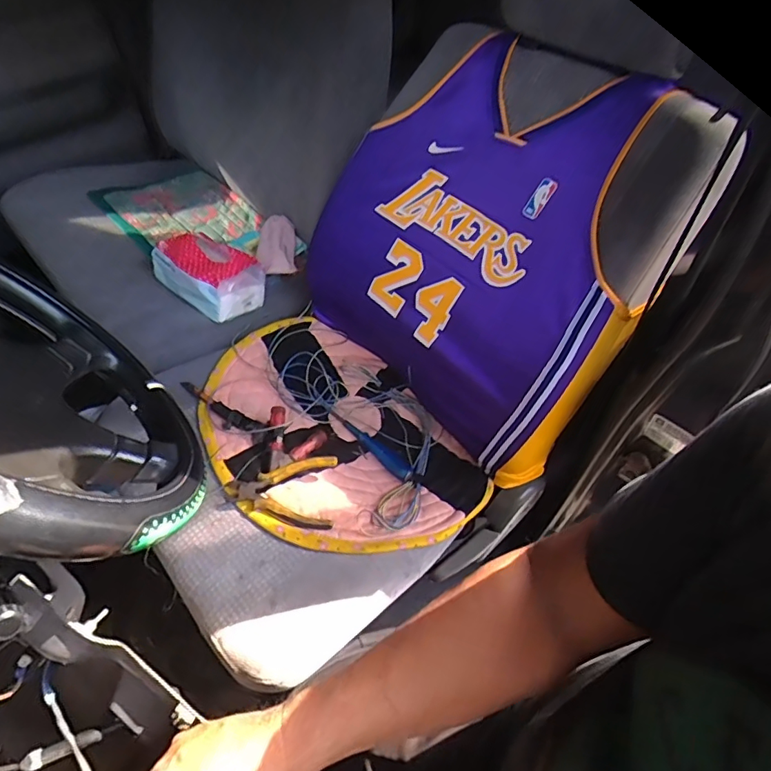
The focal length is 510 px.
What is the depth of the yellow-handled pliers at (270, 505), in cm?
71.2
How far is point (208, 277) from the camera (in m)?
0.930
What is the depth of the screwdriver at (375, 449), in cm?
82.2
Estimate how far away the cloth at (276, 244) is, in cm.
105.8
